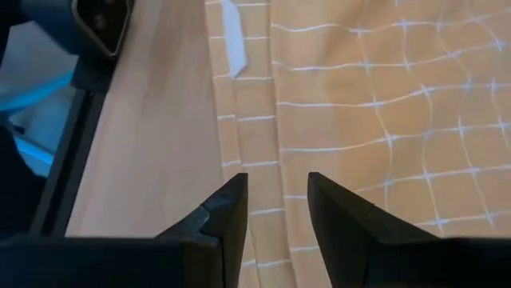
- Along the line the hand is pointing, how far ahead of the fingertips does the tan grid-patterned towel located at x=366, y=100 lie in centimeters? Answer in JSON.
- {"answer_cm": 5.3}
- The tan grid-patterned towel located at x=366, y=100 — how much sideways and how much up or down to line up in centimeters? Answer in JSON. Count right and up as positive.
- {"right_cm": 5.4, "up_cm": 2.7}
